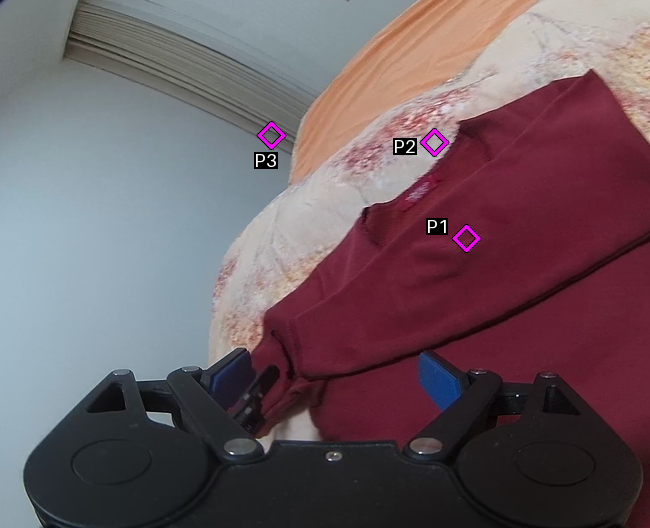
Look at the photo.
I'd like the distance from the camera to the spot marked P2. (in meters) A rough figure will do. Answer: 0.32 metres.
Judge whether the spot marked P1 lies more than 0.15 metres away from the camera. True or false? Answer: True.
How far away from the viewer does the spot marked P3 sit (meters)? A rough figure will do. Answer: 2.39 metres.
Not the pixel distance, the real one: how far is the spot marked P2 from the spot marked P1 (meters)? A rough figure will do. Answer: 0.13 metres.
